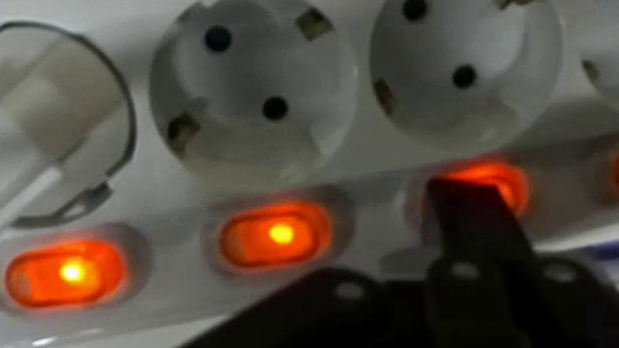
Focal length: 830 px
Input: Under 300 mm from the camera, the point at <103, 274>?
[A] No
[B] Yes
Output: B
Input: What is the distance between the camera and the point at <308, 0>?
[A] 72 mm
[B] 153 mm
[C] 105 mm
[D] 49 mm
Output: B
Input: Depth reading at the point at <262, 81>?
[A] 174 mm
[B] 308 mm
[C] 546 mm
Output: A
Input: Give me the range from the camera to the point at <600, 51>.
[A] 94 mm
[B] 182 mm
Output: B
Input: Determine the distance from the point at <137, 269> to the point at <308, 0>.
[A] 63 mm
[B] 91 mm
Output: A
Input: The point at <137, 269> is how far from the camera?
[A] 79 mm
[B] 166 mm
[C] 18 mm
[D] 38 mm
Output: B
Input: Estimate the distance that separates the point at <103, 274> and the point at <262, 81>.
[A] 24 mm
[B] 51 mm
[C] 11 mm
Output: B
